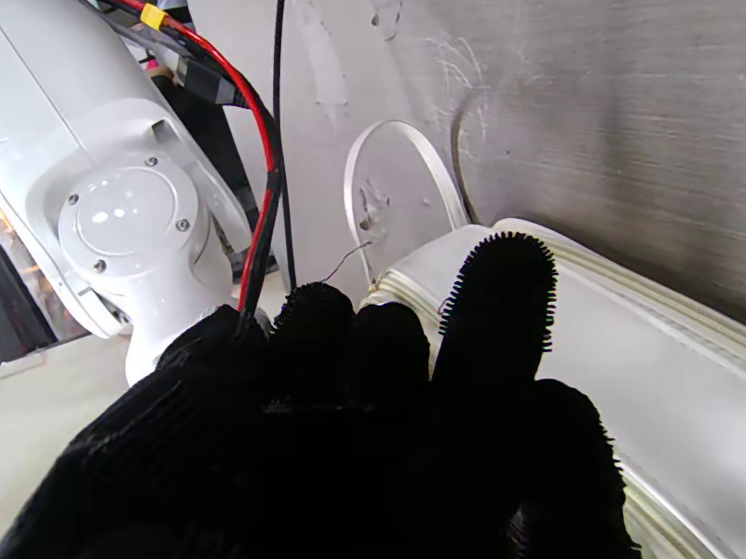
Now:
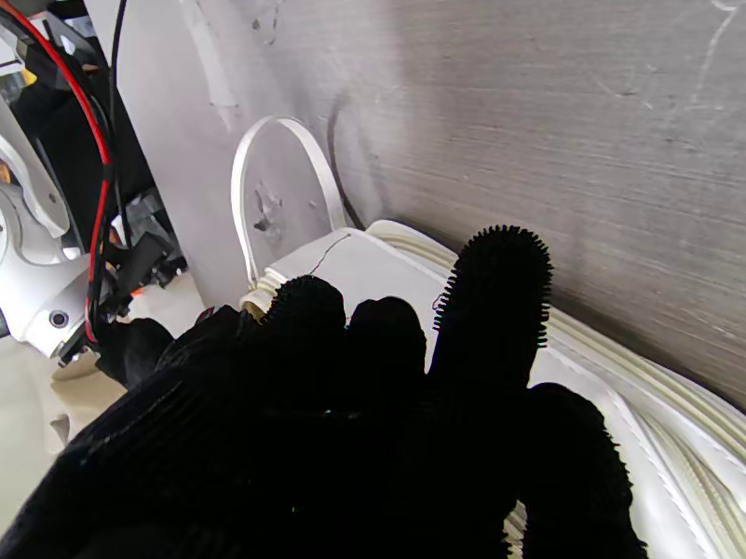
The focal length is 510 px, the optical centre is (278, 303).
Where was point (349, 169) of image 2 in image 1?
[473, 165]
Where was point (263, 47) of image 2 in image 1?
[381, 44]
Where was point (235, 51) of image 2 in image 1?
[349, 49]
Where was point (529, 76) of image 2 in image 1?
[712, 59]
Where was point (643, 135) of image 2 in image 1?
out of view
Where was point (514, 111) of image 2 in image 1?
[689, 98]
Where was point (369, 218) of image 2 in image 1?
[493, 216]
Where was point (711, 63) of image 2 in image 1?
out of view
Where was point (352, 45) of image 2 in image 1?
[487, 35]
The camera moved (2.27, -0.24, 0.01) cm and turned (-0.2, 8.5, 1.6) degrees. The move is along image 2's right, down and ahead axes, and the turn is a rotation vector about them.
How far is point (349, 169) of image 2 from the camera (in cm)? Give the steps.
Same point in image 1: (473, 165)
Lens distortion: small
Without the rotation = (473, 165) rotated by (0.2, -8.5, -1.6) degrees = (387, 165)
Shift in x = 387 - 349 = 38 px
Pixels from centre = 387 - 278 = 109 px
Depth = (focal length × move right - pixels from centre × move ahead) / shift = (510 × 2.27 - 109 × 0.01) / 38 = (1157.7 - 1.09) / 38 = 1156.61 / 38 = 30.4 cm
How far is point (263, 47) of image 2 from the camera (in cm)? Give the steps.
Same point in image 1: (381, 44)
Lens distortion: small
Without the rotation = (381, 44) rotated by (0.2, -8.5, -1.6) degrees = (297, 45)
Shift in x = 297 - 263 = 34 px
Pixels from centre = 297 - 278 = 19 px
Depth = (focal length × move right - pixels from centre × move ahead) / shift = (510 × 2.27 - 19 × 0.01) / 34 = (1157.7 - 0.19) / 34 = 1157.51 / 34 = 34.0 cm
